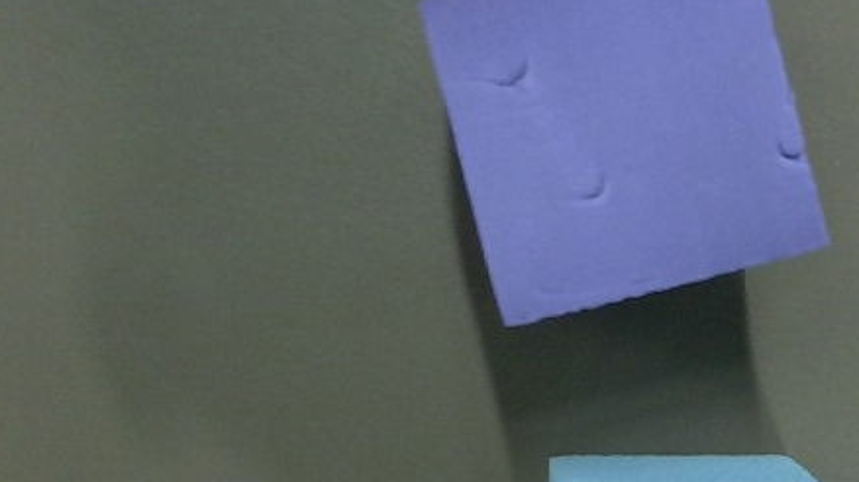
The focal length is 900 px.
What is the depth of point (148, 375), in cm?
21.6
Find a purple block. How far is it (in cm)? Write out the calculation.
Position in the image: (616, 85)
Edges: (462, 164), (787, 81)
Apparent size = √((787 - 462)² + (164 - 81)²) = 335 px
Actual size ≈ 5.9 cm
Distance = focal length × actual size / apparent size = 900 × 5.9 / 335 = 15.9 cm
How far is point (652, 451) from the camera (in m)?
0.223
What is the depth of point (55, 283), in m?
0.214
